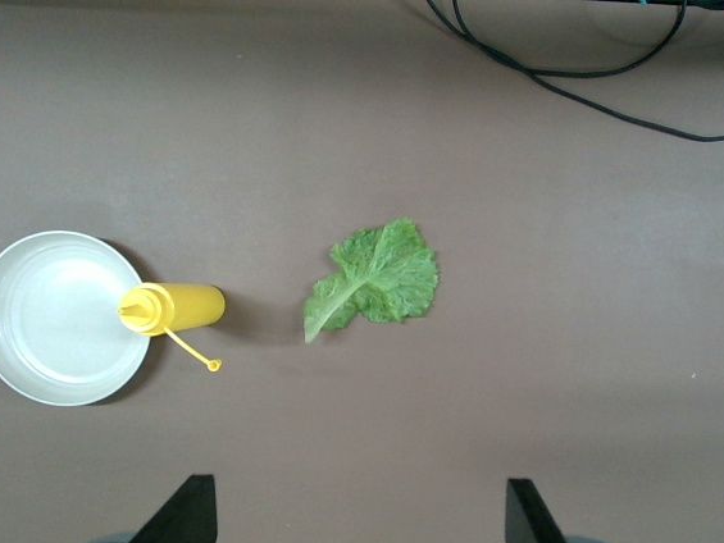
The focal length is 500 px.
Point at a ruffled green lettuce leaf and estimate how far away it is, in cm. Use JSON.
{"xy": [372, 277], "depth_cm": 55.5}
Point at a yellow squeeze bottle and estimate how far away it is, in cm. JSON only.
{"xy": [178, 309], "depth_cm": 45.1}
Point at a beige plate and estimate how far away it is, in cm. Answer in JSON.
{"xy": [62, 319], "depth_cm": 57.2}
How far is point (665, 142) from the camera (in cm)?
56.6
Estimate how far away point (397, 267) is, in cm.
56.0
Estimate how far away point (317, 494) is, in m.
0.591
